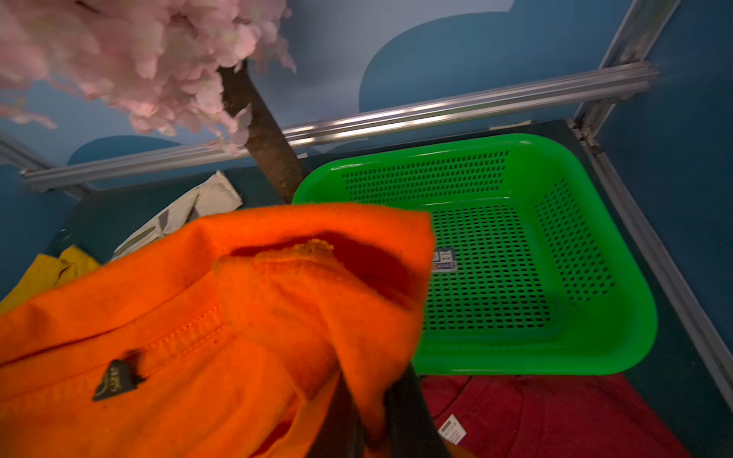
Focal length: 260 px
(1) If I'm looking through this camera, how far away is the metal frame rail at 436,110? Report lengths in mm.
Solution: 443
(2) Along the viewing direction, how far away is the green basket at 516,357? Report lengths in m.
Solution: 0.24
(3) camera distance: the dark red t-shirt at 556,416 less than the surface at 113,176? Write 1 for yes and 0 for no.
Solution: 1
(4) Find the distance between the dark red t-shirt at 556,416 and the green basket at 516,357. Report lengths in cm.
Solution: 10
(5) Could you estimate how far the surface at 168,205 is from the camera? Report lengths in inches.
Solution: 23
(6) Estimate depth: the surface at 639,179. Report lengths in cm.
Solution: 40
